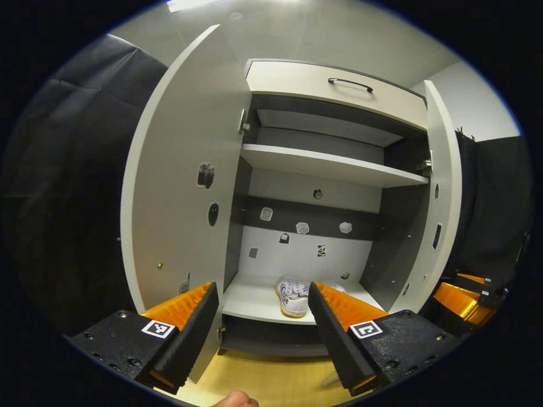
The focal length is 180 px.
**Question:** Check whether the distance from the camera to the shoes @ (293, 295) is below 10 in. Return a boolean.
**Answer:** False

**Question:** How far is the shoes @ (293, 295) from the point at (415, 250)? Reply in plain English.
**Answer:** My estimate is 14.4 in.

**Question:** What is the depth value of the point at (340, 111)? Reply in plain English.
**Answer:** I'd estimate 14.9 in.

